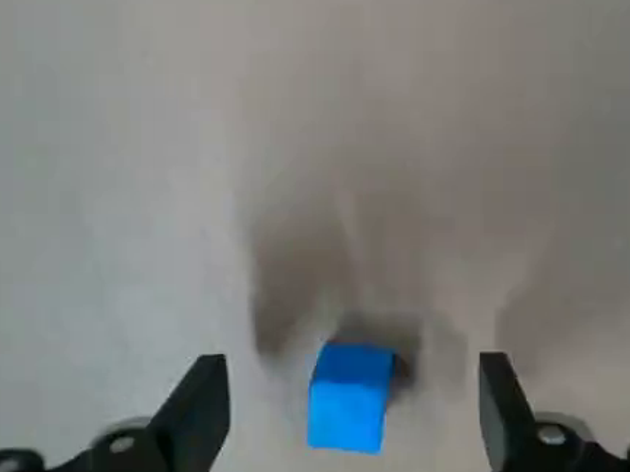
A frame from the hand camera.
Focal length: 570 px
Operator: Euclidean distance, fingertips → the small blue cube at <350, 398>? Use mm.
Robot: Roughly 20 mm
